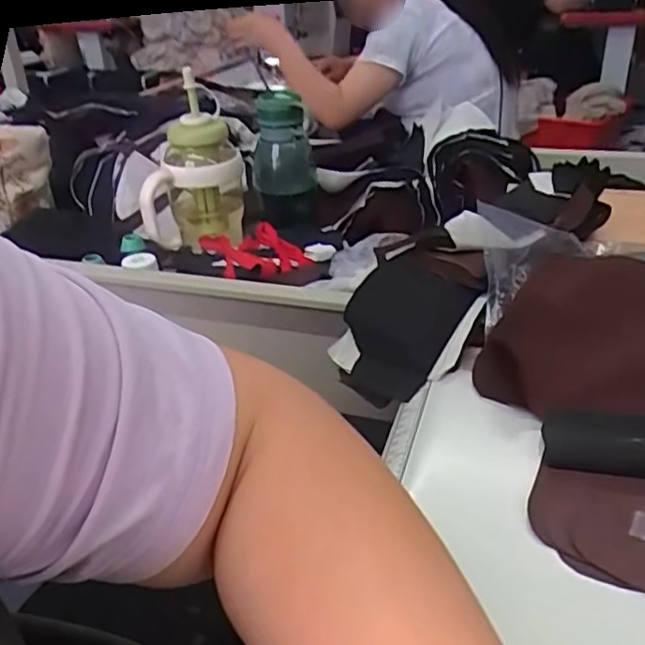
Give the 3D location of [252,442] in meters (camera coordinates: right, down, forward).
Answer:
(-0.030, 0.052, 0.275)

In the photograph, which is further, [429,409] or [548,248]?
[548,248]

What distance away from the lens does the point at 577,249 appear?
23.72 inches

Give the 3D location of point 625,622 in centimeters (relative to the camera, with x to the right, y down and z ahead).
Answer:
(15.1, 15.0, 31.8)

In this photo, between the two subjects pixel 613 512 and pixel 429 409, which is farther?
pixel 429 409

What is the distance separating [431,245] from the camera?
1.927 feet

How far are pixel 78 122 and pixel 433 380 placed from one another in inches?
37.49

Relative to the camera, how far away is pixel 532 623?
0.322 metres

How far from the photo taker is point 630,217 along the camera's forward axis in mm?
796

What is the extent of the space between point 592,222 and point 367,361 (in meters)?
0.309

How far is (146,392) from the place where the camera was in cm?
25.5

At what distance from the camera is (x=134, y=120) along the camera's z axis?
115.8 centimetres

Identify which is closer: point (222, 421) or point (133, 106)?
point (222, 421)

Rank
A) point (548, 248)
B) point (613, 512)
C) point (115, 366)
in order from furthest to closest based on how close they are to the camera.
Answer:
1. point (548, 248)
2. point (613, 512)
3. point (115, 366)

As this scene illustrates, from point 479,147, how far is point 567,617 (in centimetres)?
73.7

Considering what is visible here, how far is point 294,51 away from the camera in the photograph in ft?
4.223

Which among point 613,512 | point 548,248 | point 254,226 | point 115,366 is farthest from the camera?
point 254,226

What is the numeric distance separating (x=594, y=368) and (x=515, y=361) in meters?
0.058

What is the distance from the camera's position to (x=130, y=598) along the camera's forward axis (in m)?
0.685

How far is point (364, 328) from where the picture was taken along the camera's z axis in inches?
22.09

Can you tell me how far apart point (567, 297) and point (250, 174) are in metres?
0.570

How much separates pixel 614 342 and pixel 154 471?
0.372 m

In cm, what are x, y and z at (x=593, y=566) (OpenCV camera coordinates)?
(14.8, 13.3, 34.7)
